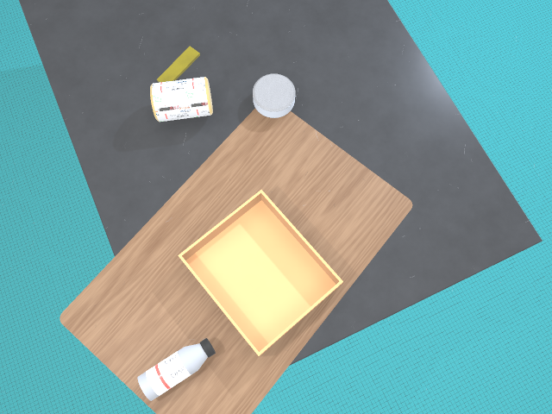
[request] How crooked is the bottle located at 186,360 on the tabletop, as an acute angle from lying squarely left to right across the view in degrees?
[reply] 33°
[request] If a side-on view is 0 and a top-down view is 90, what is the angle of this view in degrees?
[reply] 73°
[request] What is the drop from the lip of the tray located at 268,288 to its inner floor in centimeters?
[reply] 4.2 centimeters
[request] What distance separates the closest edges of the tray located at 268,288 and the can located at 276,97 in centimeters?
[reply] 16.8 centimeters
